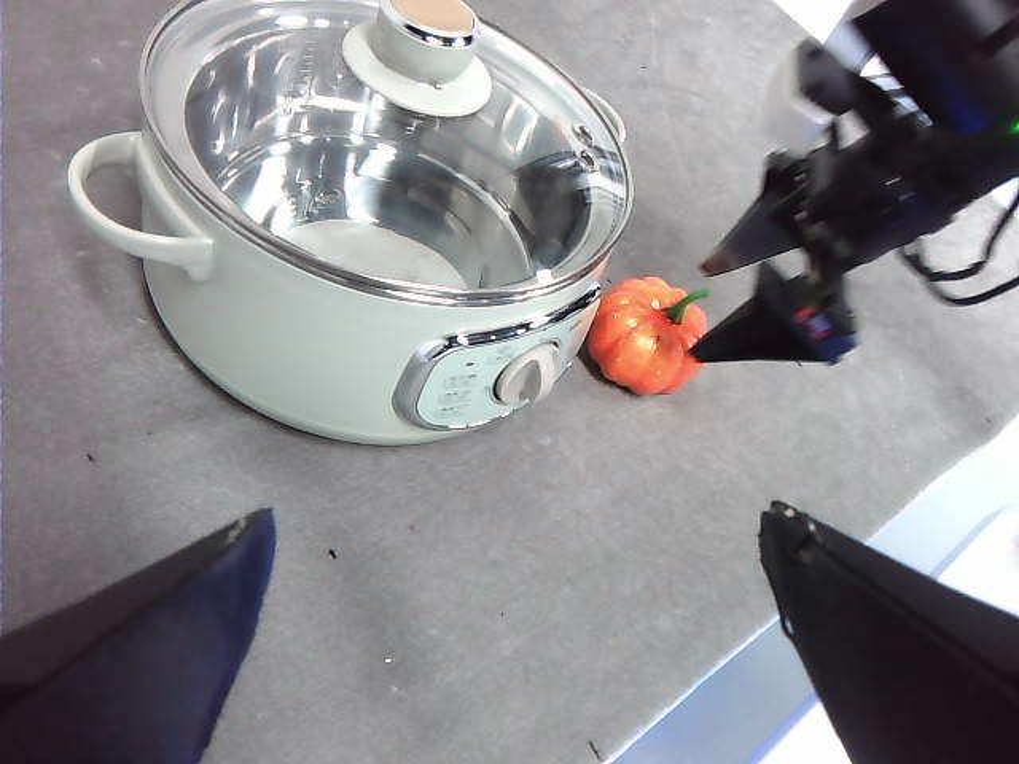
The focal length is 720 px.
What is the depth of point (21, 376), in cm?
36.6
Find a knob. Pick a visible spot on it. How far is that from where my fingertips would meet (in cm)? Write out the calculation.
Where the fingertips would meet: pixel (520, 528), depth ≈ 13.3 cm
Knob: pixel (529, 378), depth ≈ 35.9 cm
Forward = object depth - fingertip depth = 35.9 - 13.3 = 22.6 cm
Right of the fingertips ≈ 0.4 cm
Down from the fingertips ≈ -2.9 cm
Distance = √(forward² + right² + down²) = √(22.6² + 0.4² + (-2.9)²) = 22.8 cm
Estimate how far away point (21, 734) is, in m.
0.073
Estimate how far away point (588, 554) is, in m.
0.415
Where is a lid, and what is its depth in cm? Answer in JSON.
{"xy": [411, 190], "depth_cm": 48.6}
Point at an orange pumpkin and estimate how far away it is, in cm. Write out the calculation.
Location: (648, 325)
Edge pixels: (633, 390), (665, 282)
Apparent size = √((665 - 633)² + (390 - 282)²) = 113 px
Actual size ≈ 7.7 cm
Distance = focal length × actual size / apparent size = 720 × 7.7 / 113 = 49.1 cm
